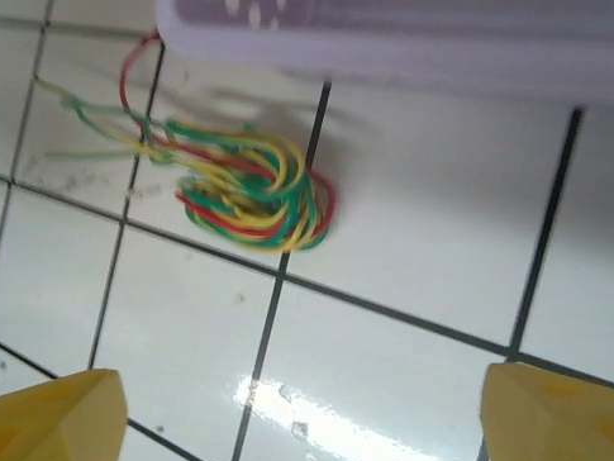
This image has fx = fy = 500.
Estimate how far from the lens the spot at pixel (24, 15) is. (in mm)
307 millimetres
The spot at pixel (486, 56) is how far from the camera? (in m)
0.117 metres
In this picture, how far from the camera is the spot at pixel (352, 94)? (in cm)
21.5 centimetres
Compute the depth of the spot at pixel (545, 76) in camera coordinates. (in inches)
4.5 inches
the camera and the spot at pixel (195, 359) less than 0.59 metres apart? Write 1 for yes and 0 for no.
1
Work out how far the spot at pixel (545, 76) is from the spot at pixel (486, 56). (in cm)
1.4 centimetres
